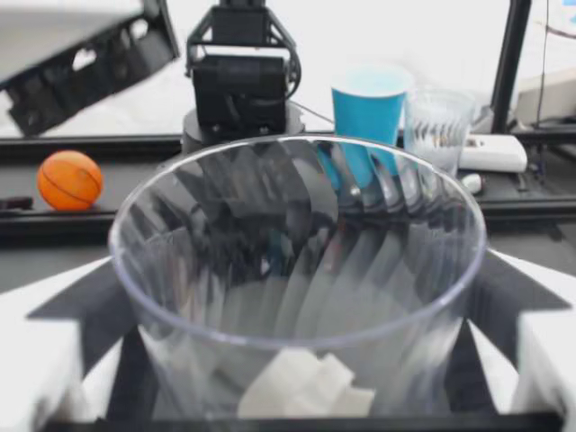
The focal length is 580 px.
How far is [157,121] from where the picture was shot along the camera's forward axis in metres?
0.81

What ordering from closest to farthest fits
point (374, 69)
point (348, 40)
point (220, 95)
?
point (220, 95) < point (374, 69) < point (348, 40)

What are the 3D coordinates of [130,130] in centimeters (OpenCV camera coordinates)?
(-24.2, -11.5, 79.3)

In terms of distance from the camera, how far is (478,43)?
0.76 metres

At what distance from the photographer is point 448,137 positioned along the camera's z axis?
60.9 cm

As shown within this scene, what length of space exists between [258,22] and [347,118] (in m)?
0.16

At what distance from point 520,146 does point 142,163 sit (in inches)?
17.83

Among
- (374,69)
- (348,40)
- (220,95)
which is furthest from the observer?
(348,40)

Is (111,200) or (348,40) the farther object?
(348,40)

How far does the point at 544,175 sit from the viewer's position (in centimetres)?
68.0

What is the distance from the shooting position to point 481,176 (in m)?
0.68

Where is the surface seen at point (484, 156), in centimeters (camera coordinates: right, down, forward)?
(21.2, -6.7, 68.0)

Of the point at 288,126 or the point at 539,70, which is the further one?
the point at 539,70

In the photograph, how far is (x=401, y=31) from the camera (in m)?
0.79

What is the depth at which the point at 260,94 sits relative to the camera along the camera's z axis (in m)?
0.52

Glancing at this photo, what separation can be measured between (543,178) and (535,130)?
0.09 m

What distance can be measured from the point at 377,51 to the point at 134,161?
0.37 meters

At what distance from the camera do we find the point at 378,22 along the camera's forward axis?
79.0cm

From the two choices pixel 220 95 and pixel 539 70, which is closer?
pixel 220 95

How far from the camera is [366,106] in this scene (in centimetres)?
59.6

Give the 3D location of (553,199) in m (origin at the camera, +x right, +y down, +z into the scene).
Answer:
(0.262, -0.014, 0.607)

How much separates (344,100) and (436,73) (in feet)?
0.85

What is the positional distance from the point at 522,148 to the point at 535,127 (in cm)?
7.7
